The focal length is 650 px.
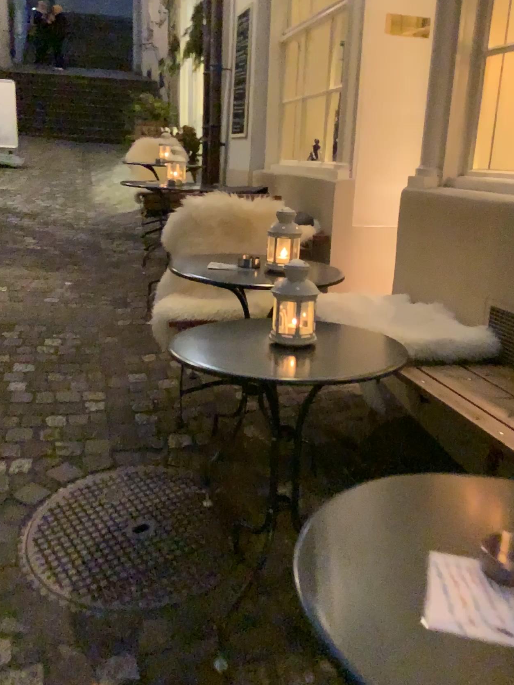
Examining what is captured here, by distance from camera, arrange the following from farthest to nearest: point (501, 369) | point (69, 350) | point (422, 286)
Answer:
1. point (69, 350)
2. point (422, 286)
3. point (501, 369)

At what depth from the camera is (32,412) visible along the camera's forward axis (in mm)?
2671

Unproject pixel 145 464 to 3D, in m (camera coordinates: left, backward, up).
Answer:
(0.41, -2.42, -0.45)

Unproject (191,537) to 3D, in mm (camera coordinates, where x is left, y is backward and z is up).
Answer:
(204, -2054, -612)

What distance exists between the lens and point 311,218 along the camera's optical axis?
3892 millimetres

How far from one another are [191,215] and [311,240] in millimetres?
1124

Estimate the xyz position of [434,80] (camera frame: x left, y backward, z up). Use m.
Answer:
(-0.70, -2.58, 1.04)

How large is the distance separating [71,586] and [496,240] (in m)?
1.69

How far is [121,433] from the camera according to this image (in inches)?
102

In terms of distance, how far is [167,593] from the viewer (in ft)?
5.98

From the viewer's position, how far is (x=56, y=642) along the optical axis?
1633 mm

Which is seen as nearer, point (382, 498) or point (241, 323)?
point (382, 498)

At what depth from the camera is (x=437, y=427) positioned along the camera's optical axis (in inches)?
97.3

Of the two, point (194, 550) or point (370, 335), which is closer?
point (370, 335)

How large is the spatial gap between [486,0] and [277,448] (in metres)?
1.86

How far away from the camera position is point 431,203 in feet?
8.30

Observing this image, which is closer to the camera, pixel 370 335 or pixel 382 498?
pixel 382 498

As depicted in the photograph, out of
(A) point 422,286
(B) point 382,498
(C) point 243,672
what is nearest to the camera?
(B) point 382,498

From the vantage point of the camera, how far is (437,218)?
2508 millimetres

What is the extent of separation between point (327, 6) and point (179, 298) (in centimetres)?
278

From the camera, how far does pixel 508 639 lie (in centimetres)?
71

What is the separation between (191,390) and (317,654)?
4.61ft

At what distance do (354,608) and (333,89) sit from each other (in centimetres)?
408
